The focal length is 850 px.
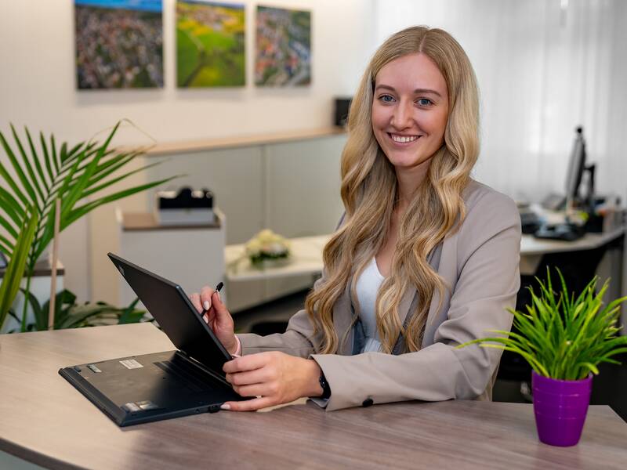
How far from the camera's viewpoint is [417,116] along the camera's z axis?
2.16 meters

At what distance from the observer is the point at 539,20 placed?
725 cm

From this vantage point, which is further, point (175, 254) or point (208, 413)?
point (175, 254)

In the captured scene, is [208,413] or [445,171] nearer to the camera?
[208,413]

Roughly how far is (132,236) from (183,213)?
1.01 ft

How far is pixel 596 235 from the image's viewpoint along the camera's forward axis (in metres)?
5.48

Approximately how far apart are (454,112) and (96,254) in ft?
12.8

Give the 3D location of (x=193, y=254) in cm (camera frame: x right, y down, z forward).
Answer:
(-67, 11, 472)

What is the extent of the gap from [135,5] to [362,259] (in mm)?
4112

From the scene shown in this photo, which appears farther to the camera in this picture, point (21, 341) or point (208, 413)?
point (21, 341)

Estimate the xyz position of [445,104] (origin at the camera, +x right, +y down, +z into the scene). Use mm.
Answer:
(334, -330, 2156)

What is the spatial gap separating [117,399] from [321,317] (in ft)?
2.33

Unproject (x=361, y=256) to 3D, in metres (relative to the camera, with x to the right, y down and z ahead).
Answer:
(0.13, 0.06, 2.31)

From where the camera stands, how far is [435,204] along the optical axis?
219 cm

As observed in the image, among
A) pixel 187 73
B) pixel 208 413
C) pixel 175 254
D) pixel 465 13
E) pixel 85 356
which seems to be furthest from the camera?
pixel 465 13

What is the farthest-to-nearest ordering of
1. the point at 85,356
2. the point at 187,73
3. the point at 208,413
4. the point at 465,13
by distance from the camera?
the point at 465,13, the point at 187,73, the point at 85,356, the point at 208,413

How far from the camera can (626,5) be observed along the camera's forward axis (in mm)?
6809

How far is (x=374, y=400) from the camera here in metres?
1.79

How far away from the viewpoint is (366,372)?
1.80 meters

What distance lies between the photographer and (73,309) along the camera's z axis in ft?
10.2

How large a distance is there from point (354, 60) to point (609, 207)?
10.2ft

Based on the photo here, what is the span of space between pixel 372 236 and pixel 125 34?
399 centimetres

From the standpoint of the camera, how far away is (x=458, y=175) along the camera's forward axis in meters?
2.13
